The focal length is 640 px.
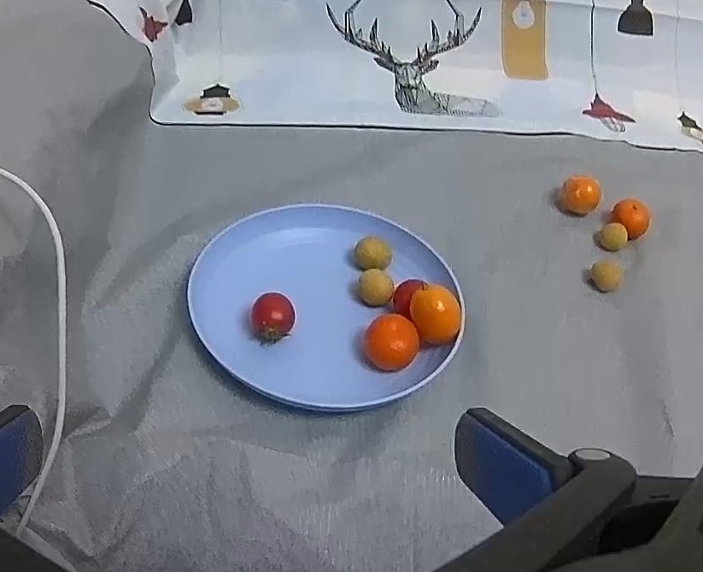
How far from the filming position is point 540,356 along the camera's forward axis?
453 mm

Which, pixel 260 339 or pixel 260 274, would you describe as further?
pixel 260 274

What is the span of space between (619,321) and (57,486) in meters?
0.426

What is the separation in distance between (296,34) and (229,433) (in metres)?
0.530

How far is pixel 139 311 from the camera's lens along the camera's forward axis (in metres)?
0.429

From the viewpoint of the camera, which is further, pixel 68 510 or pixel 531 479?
pixel 68 510

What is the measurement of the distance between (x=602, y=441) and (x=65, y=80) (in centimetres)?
46.5

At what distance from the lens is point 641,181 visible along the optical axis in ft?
2.071

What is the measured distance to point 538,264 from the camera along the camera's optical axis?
1.722 feet

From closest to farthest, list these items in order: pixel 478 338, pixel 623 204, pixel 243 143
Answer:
pixel 478 338 < pixel 623 204 < pixel 243 143

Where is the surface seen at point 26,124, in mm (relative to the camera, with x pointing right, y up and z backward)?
(-210, 106, -366)

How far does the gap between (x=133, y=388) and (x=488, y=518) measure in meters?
0.234

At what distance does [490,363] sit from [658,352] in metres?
0.147

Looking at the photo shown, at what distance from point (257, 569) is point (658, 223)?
0.492 metres

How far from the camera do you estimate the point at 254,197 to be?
54.8cm

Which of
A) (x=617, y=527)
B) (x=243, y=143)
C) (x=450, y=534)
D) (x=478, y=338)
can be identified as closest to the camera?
(x=617, y=527)

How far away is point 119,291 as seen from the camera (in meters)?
0.437

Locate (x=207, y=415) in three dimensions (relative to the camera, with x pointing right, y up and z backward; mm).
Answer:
(-86, -79, -376)

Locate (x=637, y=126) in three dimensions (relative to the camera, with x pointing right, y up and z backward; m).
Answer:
(0.361, 0.189, -0.715)

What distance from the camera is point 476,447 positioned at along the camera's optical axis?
13.3cm

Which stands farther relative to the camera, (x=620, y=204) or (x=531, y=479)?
(x=620, y=204)

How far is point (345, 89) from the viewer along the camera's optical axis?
70.3cm

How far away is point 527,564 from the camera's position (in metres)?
0.070
